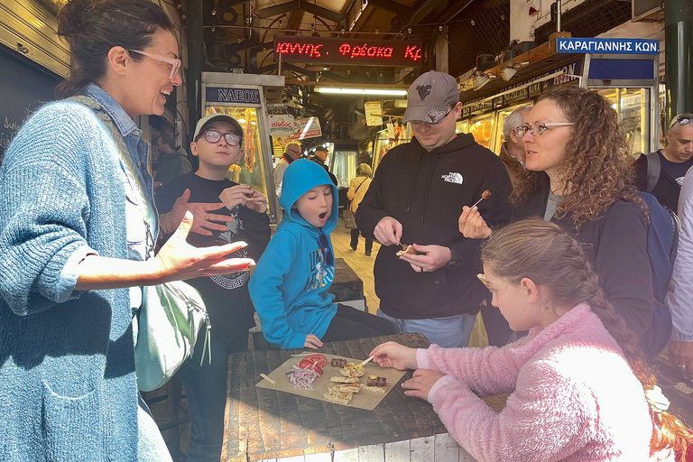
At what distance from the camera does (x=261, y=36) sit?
46.2 ft

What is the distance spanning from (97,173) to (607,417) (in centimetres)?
132

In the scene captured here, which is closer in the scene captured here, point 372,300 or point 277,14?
point 372,300

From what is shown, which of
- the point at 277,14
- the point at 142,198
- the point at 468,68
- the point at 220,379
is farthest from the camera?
the point at 277,14

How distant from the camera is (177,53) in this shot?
1485 millimetres

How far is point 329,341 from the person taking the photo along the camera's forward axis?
2211mm

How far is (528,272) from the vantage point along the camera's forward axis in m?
1.41

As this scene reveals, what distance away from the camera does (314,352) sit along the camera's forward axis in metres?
1.86

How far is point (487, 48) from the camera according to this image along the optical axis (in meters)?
8.55

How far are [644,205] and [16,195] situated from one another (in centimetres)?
180

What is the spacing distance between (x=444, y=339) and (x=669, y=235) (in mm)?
1091

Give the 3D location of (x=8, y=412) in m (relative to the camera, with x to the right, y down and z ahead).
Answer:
(-0.75, 0.40, 1.04)

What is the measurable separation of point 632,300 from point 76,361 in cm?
156

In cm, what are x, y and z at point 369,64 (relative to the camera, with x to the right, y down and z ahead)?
(40, -288, 817)

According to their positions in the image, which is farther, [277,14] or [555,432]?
[277,14]

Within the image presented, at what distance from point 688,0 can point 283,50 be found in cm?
554

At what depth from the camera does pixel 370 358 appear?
1.72 m

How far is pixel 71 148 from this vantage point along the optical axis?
105 centimetres

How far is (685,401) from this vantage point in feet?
10.8

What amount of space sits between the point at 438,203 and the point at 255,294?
102cm

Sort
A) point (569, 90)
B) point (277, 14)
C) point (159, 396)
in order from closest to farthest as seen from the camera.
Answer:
point (569, 90)
point (159, 396)
point (277, 14)

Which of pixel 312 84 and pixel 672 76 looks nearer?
pixel 672 76

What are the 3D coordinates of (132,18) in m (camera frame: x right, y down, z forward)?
(-0.62, -0.61, 1.36)
